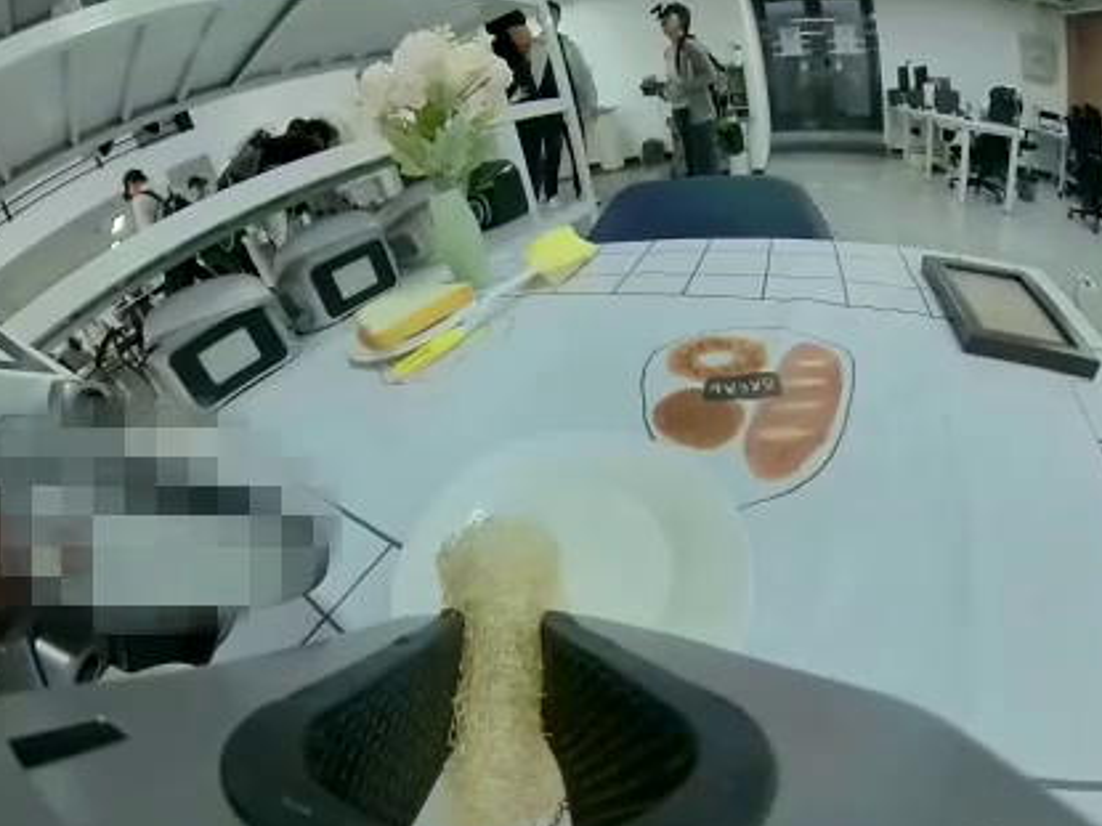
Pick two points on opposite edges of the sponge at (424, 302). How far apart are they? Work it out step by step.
Real span ≈ 11.9 cm
Edges: (358, 336), (463, 284)
Span in pixels = √((463 − 358)² + (336 − 284)²) = 117 px
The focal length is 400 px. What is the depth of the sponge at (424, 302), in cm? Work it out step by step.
Depth = focal length × real span ÷ span in pixels = 400 × 11.9 ÷ 117 = 40.7 cm
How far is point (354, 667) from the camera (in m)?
0.07
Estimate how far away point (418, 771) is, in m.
0.08
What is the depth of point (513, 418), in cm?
26.5
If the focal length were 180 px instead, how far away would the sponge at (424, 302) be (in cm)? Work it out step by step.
Depth = focal length × real span ÷ span in pixels = 180 × 11.9 ÷ 117 = 18.3 cm
